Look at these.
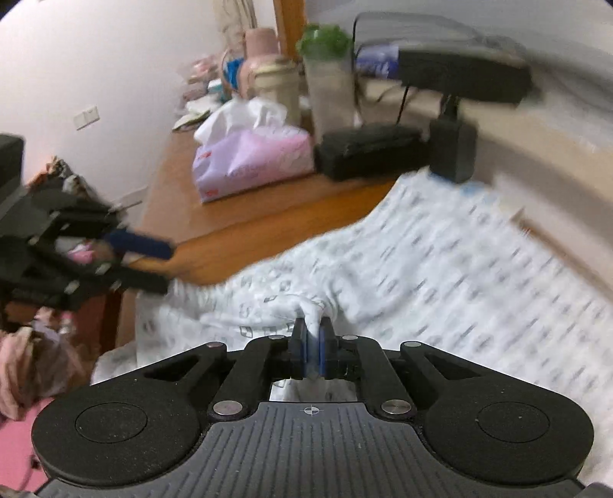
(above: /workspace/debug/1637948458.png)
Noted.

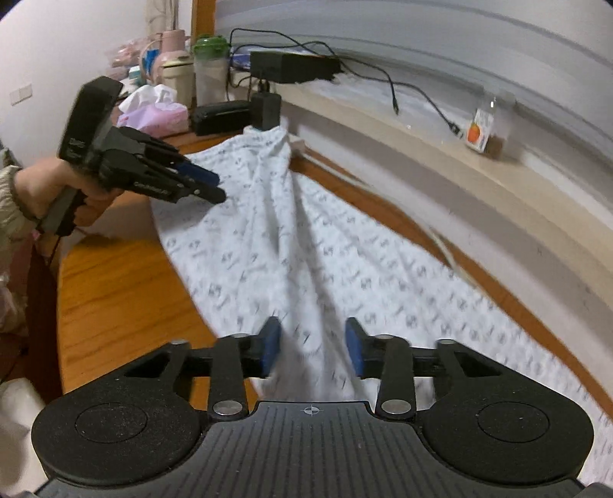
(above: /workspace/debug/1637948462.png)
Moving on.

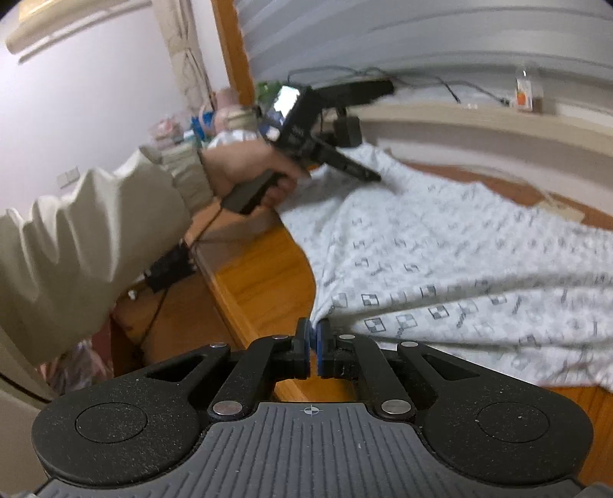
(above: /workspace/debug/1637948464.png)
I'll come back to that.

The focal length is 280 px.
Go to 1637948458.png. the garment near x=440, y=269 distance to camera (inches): 7.6
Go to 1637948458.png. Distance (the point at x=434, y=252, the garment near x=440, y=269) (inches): 0.6
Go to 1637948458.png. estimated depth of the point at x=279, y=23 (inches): 27.5
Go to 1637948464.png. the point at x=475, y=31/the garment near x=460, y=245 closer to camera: garment near x=460, y=245
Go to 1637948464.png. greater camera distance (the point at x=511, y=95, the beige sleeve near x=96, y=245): point at x=511, y=95
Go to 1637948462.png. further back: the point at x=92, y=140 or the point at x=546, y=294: point at x=546, y=294
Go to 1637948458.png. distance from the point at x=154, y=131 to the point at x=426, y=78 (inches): 61.5
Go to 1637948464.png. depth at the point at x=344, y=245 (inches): 9.3
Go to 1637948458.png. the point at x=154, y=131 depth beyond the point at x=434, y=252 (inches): 45.1
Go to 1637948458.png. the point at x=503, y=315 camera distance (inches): 5.9
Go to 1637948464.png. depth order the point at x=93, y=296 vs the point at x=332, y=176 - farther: point at x=332, y=176
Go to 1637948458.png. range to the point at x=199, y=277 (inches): 9.9
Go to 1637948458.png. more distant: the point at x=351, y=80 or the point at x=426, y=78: point at x=351, y=80
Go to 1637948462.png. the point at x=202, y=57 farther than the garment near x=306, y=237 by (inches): 9.3
